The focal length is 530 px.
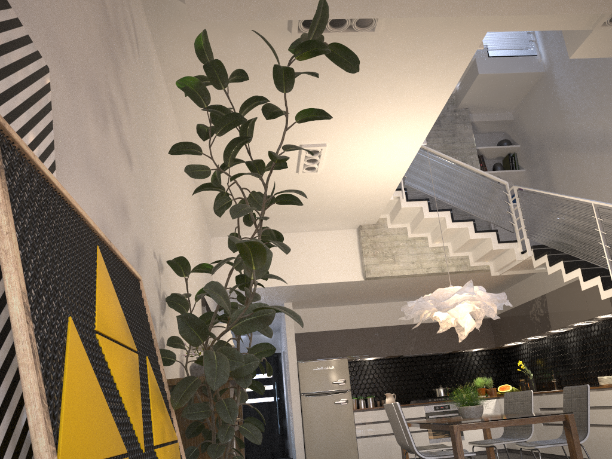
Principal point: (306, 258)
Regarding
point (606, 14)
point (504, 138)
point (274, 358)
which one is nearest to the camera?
point (606, 14)

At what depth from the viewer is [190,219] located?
5448mm

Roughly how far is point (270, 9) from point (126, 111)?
1281 mm

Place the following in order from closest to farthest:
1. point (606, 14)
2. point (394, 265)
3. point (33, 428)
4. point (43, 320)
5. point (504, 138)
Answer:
point (33, 428), point (43, 320), point (606, 14), point (394, 265), point (504, 138)

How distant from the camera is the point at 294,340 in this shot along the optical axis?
8852mm

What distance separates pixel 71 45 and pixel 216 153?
3.53 meters

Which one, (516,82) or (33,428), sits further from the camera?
(516,82)

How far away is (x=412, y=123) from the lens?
5239 mm

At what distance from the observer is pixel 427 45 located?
4116 mm

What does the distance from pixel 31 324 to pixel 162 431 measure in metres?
1.15

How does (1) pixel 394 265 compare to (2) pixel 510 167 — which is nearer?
(1) pixel 394 265

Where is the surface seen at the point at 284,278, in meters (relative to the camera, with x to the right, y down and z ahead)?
(-0.32, 0.29, 7.86)

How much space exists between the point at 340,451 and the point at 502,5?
676cm

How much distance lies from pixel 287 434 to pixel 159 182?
347 inches

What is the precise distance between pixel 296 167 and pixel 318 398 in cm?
420

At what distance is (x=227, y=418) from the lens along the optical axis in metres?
2.29

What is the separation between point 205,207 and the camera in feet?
22.4

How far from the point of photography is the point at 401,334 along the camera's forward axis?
30.5 feet

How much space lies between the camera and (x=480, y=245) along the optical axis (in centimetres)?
765

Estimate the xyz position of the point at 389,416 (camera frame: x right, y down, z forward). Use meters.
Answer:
(0.85, 1.60, 5.37)

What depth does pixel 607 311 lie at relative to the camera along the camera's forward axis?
249 inches

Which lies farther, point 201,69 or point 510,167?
point 510,167

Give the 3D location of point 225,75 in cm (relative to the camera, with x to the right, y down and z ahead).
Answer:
(-50, -113, 327)
